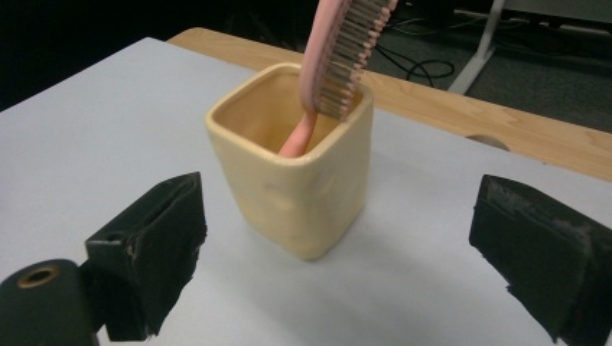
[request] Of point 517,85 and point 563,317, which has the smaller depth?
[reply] Point 563,317.
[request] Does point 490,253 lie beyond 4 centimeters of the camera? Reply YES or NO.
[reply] YES.
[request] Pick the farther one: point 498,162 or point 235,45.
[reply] Point 235,45.
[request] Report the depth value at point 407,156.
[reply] 29.9 centimeters.
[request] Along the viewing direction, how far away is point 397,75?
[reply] 147.1 centimeters.
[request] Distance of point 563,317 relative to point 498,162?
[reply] 25.5 centimeters.
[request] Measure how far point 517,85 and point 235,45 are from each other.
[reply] 130.0 centimeters.
